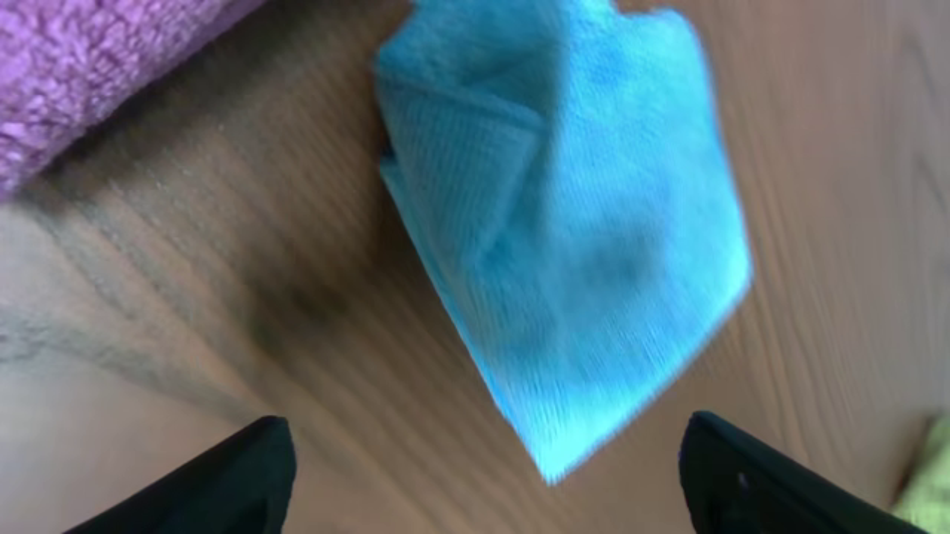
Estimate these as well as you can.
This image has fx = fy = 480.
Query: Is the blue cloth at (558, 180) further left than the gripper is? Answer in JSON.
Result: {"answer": false}
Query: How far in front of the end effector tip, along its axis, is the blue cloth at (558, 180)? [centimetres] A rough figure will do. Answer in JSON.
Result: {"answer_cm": 7}
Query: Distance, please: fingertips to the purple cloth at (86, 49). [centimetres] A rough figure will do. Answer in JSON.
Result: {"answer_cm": 9}
